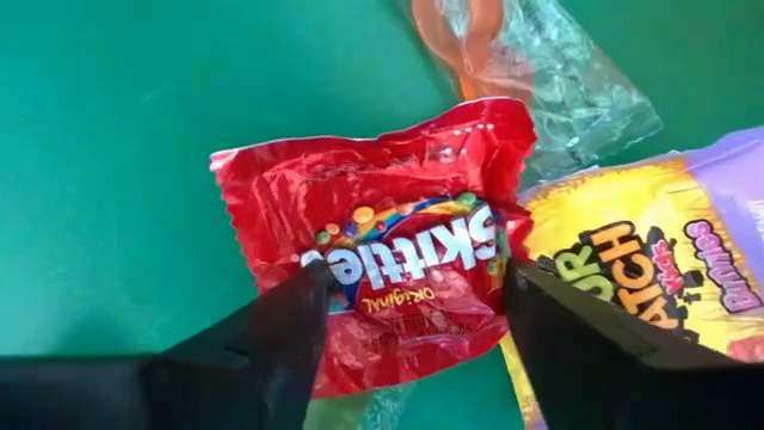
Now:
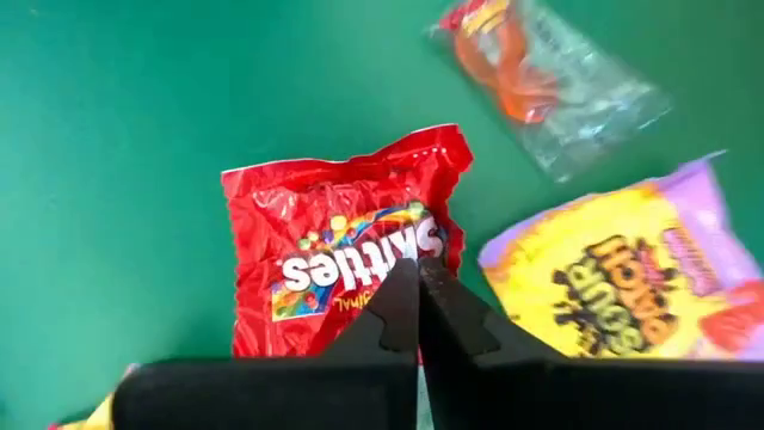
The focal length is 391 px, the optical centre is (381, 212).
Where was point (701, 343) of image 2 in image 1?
hidden
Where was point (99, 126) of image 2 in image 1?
out of view
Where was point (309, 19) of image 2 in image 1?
out of view
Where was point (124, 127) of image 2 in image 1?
out of view
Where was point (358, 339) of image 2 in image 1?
on the gripper
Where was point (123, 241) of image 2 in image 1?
out of view
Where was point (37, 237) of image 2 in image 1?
out of view
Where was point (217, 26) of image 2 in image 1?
out of view
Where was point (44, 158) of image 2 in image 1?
out of view
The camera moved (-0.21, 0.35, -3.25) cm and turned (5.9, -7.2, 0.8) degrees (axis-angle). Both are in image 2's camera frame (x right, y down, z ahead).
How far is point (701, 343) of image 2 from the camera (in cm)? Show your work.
Match in image 1: hidden, so can't triangulate
Depth ~ 11.1 cm
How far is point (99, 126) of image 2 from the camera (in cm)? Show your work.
Match in image 1: out of view, so can't triangulate
Depth ~ 14.2 cm
